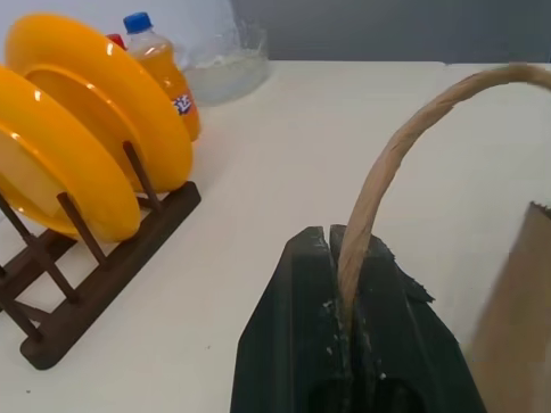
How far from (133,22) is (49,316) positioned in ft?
0.979

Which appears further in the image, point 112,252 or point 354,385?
point 112,252

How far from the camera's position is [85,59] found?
13.65 inches

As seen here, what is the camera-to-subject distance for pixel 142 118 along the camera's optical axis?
1.211ft

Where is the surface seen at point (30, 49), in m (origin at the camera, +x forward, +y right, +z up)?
(0.361, -0.195, 0.125)

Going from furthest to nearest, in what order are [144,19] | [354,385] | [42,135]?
[144,19] → [42,135] → [354,385]

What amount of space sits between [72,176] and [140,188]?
0.099 metres

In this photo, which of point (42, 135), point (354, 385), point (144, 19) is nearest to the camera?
point (354, 385)

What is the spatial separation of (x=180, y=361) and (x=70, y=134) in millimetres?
171

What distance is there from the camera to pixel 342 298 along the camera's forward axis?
0.068 m

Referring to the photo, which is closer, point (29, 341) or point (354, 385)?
point (354, 385)

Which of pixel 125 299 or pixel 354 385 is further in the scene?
pixel 125 299

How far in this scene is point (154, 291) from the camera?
1.205 ft

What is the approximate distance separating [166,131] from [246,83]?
0.971 ft

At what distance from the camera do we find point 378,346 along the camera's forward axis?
0.061 metres

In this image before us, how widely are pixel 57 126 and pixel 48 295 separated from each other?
160 mm

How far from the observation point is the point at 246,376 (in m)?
0.061

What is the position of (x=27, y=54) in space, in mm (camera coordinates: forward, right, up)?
(366, -199, 123)

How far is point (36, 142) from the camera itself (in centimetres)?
31.0

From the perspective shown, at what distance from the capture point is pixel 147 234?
398 mm

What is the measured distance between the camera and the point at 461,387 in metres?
0.058

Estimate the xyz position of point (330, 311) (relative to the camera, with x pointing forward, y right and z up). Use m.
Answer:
(0.066, 0.008, -0.015)

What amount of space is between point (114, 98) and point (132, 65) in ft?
0.101
